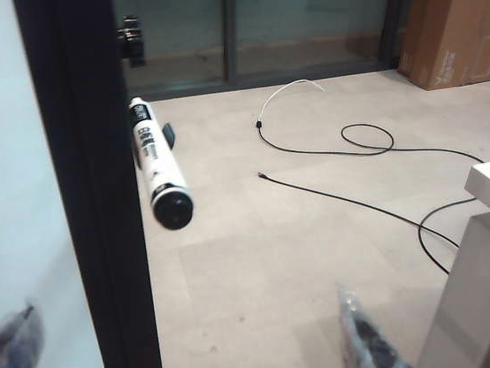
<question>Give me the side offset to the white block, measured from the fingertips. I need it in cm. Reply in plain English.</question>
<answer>Looks like 22.3cm to the right.</answer>
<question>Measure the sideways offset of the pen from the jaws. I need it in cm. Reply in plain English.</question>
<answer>That's 2.2cm to the left.</answer>
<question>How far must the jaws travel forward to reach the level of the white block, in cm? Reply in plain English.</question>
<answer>18.9cm from the fingertips.</answer>
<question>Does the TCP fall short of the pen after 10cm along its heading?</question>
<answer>no</answer>
